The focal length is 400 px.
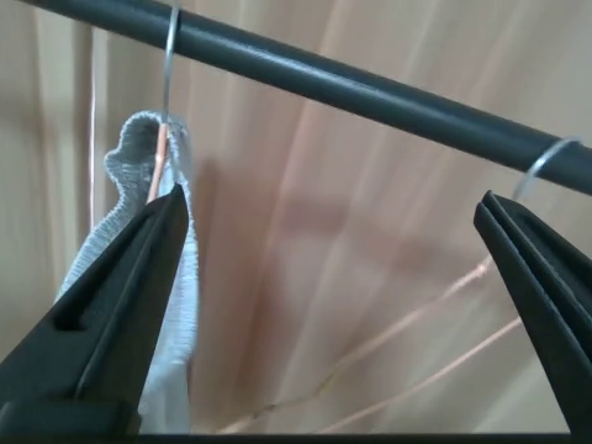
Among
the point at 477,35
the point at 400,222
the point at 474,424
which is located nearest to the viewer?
the point at 477,35

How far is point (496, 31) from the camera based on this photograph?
0.408 m

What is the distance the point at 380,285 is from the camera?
0.626 m

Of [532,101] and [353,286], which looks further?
[353,286]

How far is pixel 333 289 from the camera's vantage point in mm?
640

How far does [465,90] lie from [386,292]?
1.075 feet

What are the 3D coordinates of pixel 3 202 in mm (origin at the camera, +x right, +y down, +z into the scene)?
(-412, -27, 564)

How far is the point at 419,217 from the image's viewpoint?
54.7 centimetres

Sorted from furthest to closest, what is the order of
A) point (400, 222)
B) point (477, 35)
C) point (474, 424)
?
point (474, 424) → point (400, 222) → point (477, 35)

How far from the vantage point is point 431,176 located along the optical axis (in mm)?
511

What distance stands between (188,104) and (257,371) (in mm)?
532

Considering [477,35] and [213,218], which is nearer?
[477,35]

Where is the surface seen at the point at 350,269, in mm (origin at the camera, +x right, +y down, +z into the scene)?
(84, 73, 612)

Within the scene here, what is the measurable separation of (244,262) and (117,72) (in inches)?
12.15

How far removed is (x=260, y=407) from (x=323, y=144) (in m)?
0.624

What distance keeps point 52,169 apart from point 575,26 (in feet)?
2.101

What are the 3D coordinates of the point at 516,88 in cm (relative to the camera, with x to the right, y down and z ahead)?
(24.7, -15.0, 43.9)

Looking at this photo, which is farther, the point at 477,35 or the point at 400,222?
the point at 400,222

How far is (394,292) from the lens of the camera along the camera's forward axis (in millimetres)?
635

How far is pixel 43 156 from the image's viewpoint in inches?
20.58

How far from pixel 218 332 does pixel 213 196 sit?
11.35 inches

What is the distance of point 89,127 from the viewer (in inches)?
19.67

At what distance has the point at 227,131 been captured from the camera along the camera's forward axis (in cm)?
49.1
